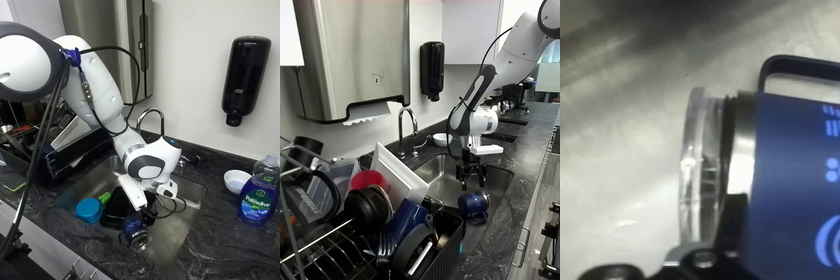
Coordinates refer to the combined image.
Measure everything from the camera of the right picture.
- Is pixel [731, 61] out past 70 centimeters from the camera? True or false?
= False
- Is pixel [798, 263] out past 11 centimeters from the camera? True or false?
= True
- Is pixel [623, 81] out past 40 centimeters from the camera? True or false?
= False
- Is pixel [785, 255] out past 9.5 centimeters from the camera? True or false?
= True
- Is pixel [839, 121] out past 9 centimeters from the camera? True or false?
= True
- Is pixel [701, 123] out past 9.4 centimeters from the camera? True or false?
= True
